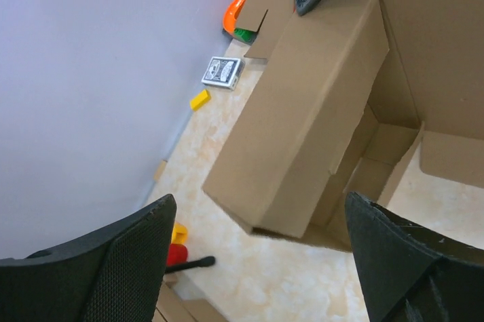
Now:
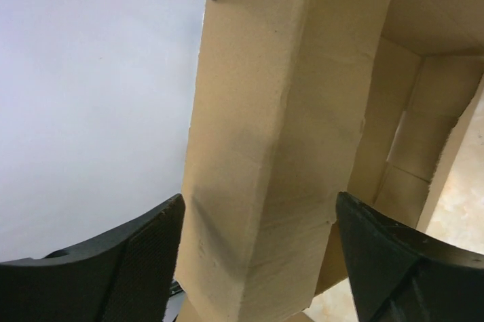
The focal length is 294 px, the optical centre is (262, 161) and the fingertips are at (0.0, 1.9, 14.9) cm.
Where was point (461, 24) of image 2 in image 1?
[413, 93]
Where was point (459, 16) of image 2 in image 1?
[412, 86]
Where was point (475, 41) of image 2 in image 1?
[416, 111]
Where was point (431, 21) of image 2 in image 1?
[395, 87]
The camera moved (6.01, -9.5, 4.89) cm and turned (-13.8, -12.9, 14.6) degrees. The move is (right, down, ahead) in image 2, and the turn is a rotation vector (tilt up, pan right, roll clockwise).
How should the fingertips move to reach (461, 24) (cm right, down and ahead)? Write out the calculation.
Match in image 1: (413, 93)
Lens distortion: small
Without the rotation = (413, 93) rotated by (13.8, 12.9, -14.6) degrees = (494, -65)
Parallax in y = -65 - 24 = -89 px
Pixels from centre = -65 - 161 = -226 px
Depth = (focal length × move down - pixels from centre × move ahead) / parallax = (294 × (-9.5) - (-226) × 4.89) / (-89) = (-2793 - (-1105.14)) / (-89) = -1687.86 / (-89) = 19.0 cm
Right of the camera ≈ 13.1 cm
Down from the camera ≈ -9.0 cm
Offset = (right, down, depth) - fingertips = (13.1, -9.0, 19.0) - (0.0, 1.9, 14.9) = (13.1, -10.9, 4.1) cm
Between the fingers? no
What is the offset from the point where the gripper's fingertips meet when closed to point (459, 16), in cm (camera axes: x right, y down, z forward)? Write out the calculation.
Match in image 1: (412, 86)
Lens distortion: small
Without the rotation = (412, 86) rotated by (13.8, 12.9, -14.6) degrees = (492, -75)
Parallax in y = -75 - 16 = -91 px
Pixels from centre = -75 - 161 = -236 px
Depth = (focal length × move down - pixels from centre × move ahead) / parallax = (294 × (-9.5) - (-236) × 4.89) / (-91) = (-2793 - (-1154.04)) / (-91) = -1638.96 / (-91) = 18.0 cm
Right of the camera ≈ 12.2 cm
Down from the camera ≈ -9.0 cm
Offset = (right, down, depth) - fingertips = (12.2, -9.0, 18.0) - (0.0, 1.9, 14.9) = (12.2, -10.9, 3.1) cm
Between the fingers? no
